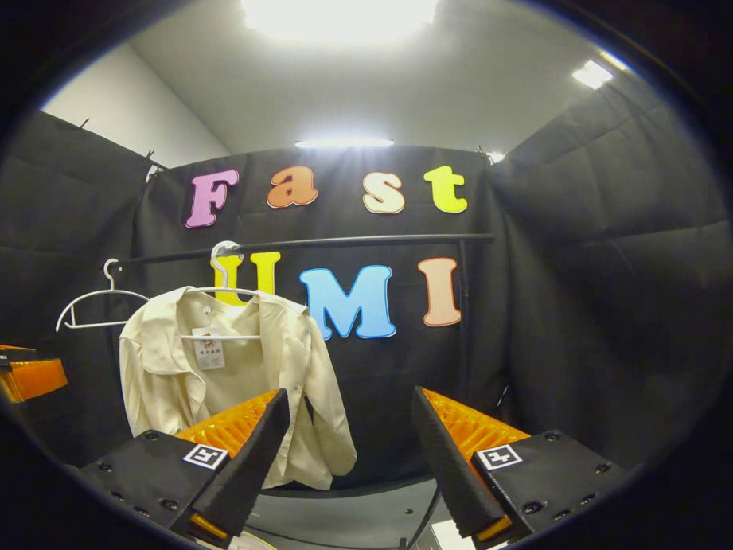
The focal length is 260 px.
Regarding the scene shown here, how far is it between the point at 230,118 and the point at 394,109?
1659 mm

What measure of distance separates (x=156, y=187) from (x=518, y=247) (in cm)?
174.1

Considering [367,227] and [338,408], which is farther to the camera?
[367,227]

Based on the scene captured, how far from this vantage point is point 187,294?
0.35 meters

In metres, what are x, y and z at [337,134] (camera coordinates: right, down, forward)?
(-0.283, -1.712, 2.327)

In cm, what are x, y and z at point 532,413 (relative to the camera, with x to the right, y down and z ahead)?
(63.9, 57.7, 66.7)

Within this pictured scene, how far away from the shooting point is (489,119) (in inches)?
77.34

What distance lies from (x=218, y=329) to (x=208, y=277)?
2.226 feet

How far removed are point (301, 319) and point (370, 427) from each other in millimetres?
803

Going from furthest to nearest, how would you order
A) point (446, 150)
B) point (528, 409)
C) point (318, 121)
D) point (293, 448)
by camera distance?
point (318, 121), point (446, 150), point (528, 409), point (293, 448)

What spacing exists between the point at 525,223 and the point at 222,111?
274.5cm

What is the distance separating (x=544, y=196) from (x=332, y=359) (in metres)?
1.08

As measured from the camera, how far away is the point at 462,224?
1057 millimetres

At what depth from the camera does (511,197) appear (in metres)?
0.94

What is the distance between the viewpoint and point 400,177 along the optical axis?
1.08m

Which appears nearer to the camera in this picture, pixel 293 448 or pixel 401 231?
pixel 293 448

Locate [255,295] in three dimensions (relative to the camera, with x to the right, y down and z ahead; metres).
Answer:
(-0.202, 0.042, 0.433)

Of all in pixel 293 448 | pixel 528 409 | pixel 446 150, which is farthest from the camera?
pixel 446 150

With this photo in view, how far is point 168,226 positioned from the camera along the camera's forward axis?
899 millimetres

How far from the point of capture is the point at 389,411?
37.05 inches

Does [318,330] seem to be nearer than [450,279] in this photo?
Yes

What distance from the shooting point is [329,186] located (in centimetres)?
103.5

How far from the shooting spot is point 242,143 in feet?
7.69
